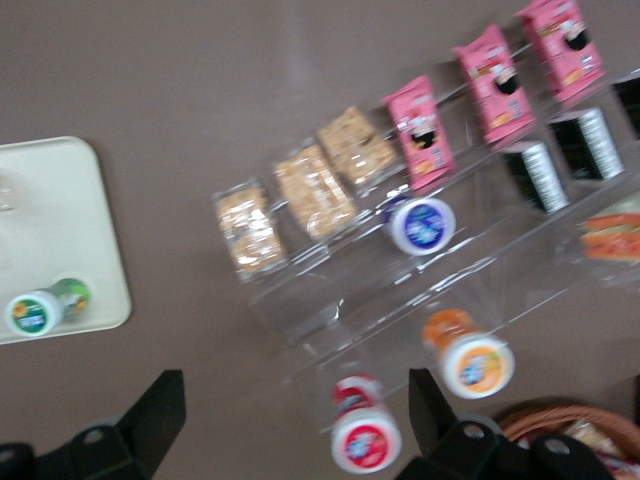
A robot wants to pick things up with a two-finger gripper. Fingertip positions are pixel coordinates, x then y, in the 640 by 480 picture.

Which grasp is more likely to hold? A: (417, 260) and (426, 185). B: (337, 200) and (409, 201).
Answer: A

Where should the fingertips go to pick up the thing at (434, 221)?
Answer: [[398, 257], [431, 188]]

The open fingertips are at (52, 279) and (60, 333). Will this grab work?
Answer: Yes

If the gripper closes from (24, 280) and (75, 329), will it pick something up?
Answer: Yes

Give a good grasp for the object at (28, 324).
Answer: [[31, 281], [63, 331]]

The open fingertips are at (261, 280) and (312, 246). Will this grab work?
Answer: No

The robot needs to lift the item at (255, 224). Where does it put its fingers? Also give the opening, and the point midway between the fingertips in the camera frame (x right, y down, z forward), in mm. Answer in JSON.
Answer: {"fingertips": [[224, 240], [283, 220]], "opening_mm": 83, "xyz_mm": [-93, -13, 511]}

